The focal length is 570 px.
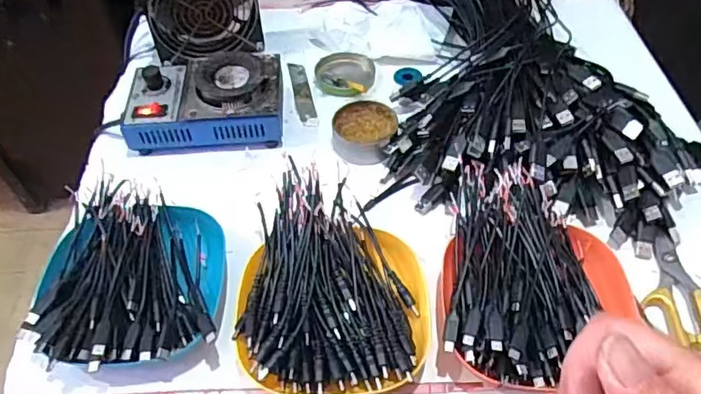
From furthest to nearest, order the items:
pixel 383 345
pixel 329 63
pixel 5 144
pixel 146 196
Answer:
1. pixel 5 144
2. pixel 329 63
3. pixel 146 196
4. pixel 383 345

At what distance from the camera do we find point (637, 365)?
0.208 meters

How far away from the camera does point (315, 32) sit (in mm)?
679

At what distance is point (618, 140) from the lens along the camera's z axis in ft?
1.622

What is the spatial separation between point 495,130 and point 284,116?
221 millimetres

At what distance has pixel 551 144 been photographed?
488 mm

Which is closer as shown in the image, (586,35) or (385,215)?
(385,215)

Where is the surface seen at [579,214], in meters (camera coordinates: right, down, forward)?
(0.197, 0.015, 0.494)

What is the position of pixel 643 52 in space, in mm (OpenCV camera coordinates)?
(331, -164, 648)

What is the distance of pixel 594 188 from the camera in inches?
19.45

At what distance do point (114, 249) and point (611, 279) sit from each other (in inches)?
15.23

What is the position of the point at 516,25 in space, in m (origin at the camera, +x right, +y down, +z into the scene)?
(0.169, -0.175, 0.587)

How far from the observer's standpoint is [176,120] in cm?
54.7

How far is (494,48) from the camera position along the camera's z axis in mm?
560

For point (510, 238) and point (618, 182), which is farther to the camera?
point (618, 182)

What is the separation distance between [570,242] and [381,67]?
0.293 meters

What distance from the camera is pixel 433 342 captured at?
42.7 centimetres

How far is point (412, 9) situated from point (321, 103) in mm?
152

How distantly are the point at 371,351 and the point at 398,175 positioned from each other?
18.6cm

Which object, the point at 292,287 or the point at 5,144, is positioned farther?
the point at 5,144

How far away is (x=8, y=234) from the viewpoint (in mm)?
1143

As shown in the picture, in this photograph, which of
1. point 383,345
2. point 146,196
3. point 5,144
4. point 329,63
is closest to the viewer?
point 383,345

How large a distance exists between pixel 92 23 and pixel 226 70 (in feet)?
1.332
